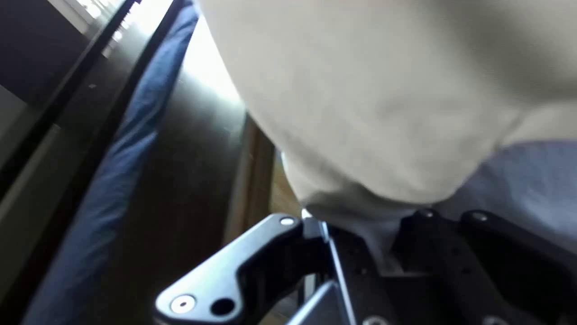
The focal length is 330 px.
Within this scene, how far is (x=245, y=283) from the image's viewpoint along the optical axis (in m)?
0.09

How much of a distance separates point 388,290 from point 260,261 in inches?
1.49

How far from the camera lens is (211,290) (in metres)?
0.09

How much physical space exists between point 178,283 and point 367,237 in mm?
61

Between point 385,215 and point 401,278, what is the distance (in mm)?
28

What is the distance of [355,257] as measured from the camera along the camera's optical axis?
0.09 meters

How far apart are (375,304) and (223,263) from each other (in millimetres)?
45

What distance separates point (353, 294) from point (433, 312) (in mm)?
23

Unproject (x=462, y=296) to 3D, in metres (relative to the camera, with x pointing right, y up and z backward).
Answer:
(0.040, -0.030, -0.076)

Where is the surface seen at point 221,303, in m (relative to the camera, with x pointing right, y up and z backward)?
(-0.018, -0.036, -0.086)

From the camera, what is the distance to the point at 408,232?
10.7 cm

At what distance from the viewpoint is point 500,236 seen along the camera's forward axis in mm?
109

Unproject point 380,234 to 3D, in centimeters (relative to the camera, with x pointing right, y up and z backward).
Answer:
(3.3, -2.6, -12.0)

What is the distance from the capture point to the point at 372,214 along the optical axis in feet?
0.38

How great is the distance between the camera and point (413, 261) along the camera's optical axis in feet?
0.34

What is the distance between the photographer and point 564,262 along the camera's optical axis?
3.83 inches

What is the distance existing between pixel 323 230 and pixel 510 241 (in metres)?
0.06

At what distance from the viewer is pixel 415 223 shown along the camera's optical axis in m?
0.12
